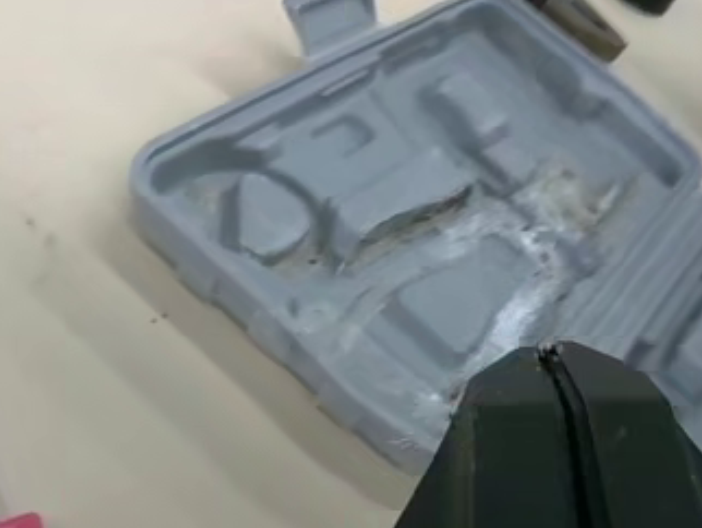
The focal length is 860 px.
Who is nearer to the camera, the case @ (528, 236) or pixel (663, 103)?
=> the case @ (528, 236)
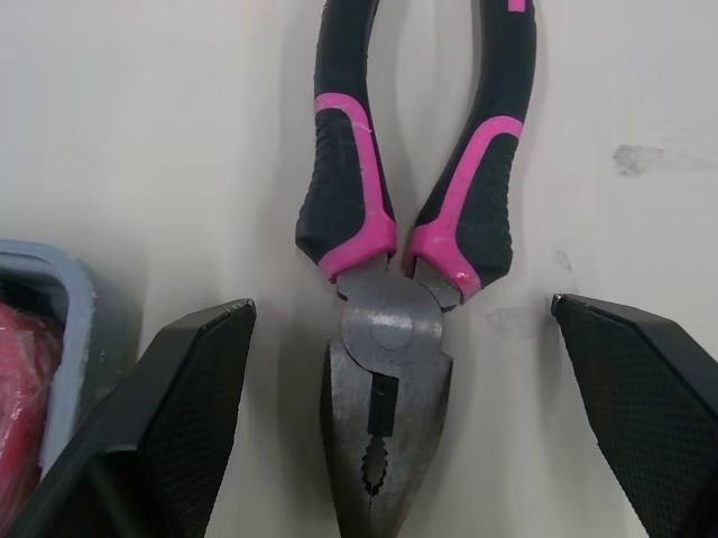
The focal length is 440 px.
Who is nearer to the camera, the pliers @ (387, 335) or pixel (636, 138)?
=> the pliers @ (387, 335)
